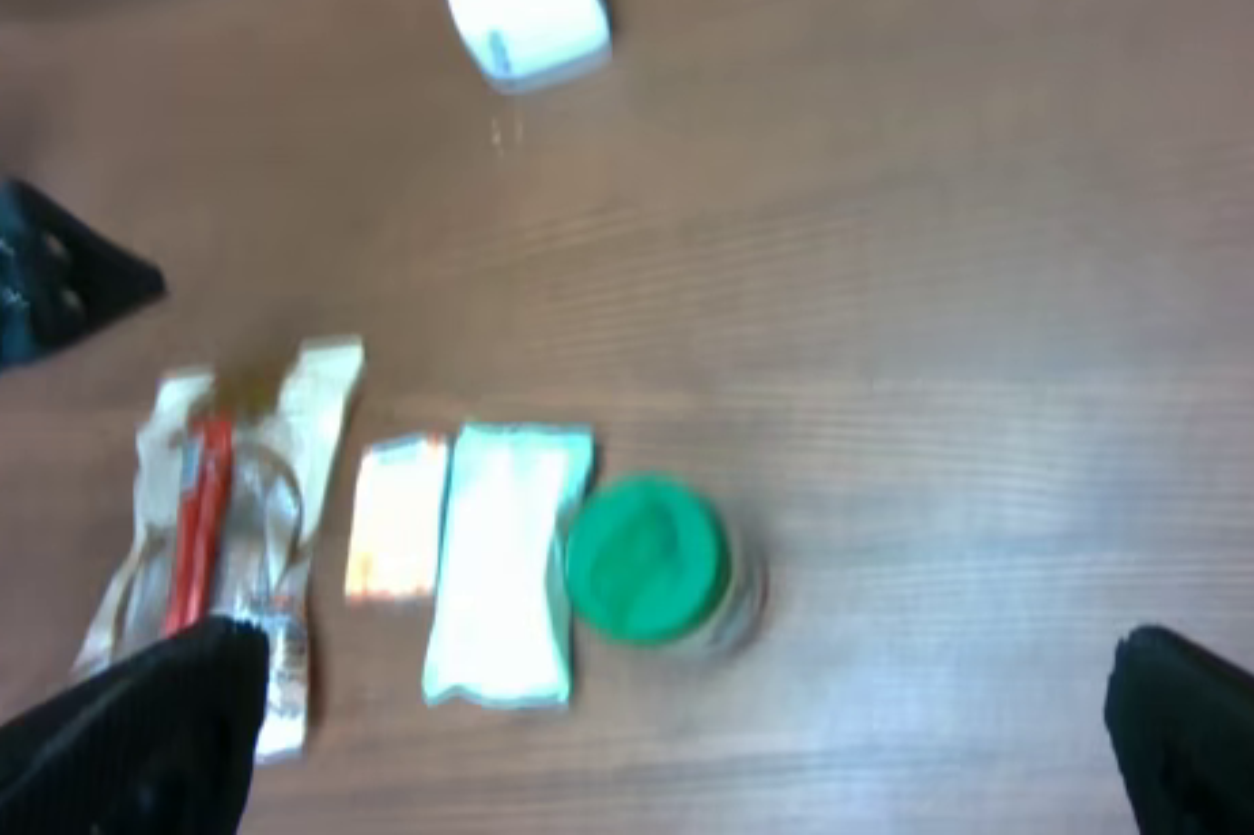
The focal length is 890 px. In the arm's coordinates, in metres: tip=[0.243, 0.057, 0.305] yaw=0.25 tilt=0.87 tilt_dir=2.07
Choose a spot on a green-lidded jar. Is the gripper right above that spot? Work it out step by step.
Green-lidded jar: pixel (665, 577)
Going straight down, the gripper lands at: (902, 703)
Gap right in the image ≈ -0.081 m
Gap up in the image ≈ 0.044 m
Image right, in the arm's axes = (cos(yaw), sin(yaw)) = (cos(0.25), sin(0.25)) = (0.969, 0.247)
Image up, in the arm's axes = (-sin(yaw), cos(yaw)) = (-0.247, 0.969)
Move = gap right × image right + gap up × image up = -0.081 × (0.969, 0.247) + 0.044 × (-0.247, 0.969) = (-0.089, 0.023) m
Goal = tip + move = (0.243, 0.057) + (-0.089, 0.023) = (0.154, 0.080) m
Length of the move = √((-0.089)² + 0.023²) = 0.092 m
Lined up (within 0.02 m)? 0.092 ≥ 0.02, so no
